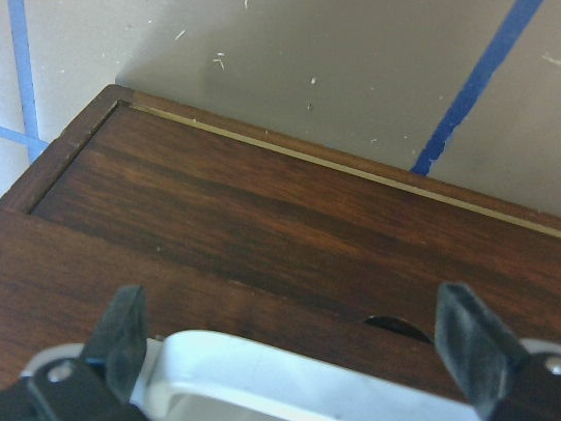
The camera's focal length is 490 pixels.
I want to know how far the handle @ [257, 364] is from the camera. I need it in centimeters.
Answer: 15.0
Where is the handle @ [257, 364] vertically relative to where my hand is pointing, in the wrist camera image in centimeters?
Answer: down: 1.9
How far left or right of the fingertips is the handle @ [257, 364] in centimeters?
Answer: left: 1.0
